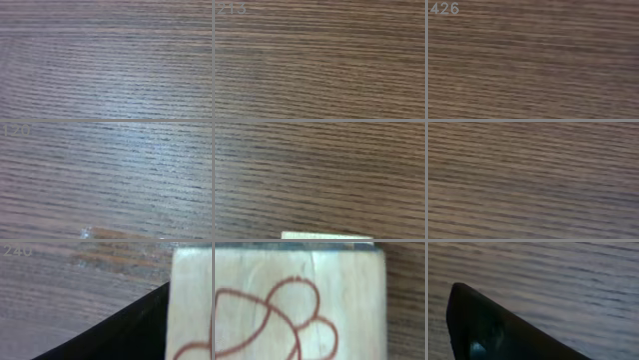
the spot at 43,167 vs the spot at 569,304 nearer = The spot at 569,304
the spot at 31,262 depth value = 0.144 m
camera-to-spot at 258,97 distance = 0.146 m
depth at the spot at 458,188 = 0.131 m
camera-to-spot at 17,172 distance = 0.152 m
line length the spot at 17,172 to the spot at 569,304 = 0.244 m
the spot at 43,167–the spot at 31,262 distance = 0.043 m
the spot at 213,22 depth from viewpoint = 0.155 m
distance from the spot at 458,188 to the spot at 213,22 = 0.136 m
